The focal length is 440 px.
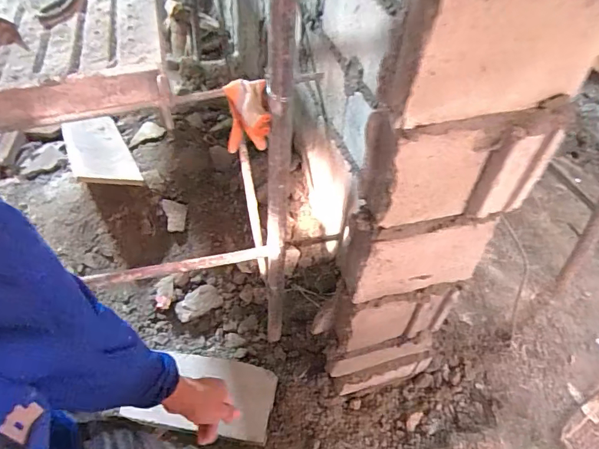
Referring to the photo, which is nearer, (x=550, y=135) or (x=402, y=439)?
(x=550, y=135)

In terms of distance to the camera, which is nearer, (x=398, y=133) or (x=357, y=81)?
(x=398, y=133)

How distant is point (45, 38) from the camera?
31.91 inches

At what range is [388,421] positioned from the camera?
129.3 centimetres

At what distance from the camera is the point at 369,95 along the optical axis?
1098 millimetres

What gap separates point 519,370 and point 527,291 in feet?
1.060

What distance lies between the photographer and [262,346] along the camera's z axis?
1415mm

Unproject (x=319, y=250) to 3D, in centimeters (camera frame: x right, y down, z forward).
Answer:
(7.3, 9.4, 158.4)

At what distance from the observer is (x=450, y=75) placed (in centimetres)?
56.5

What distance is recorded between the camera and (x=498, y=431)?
4.104 feet

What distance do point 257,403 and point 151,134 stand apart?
3.647 ft

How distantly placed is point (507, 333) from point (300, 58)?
3.829 ft

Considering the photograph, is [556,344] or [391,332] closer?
[391,332]

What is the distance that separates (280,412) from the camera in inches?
50.73

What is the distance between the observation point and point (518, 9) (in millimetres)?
518

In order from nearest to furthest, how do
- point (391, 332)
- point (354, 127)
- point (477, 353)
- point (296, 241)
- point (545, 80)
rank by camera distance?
point (545, 80) < point (391, 332) < point (354, 127) < point (477, 353) < point (296, 241)

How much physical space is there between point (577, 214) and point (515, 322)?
700 millimetres

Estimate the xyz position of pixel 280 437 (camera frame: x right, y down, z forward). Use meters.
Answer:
(-0.054, 0.614, 1.270)

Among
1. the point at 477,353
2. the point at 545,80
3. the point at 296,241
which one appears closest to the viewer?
the point at 545,80

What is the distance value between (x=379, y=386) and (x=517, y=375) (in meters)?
0.440

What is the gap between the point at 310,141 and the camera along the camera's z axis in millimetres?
1573

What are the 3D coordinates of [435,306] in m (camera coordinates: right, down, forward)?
(0.326, 0.197, 1.054)

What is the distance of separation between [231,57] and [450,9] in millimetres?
2199
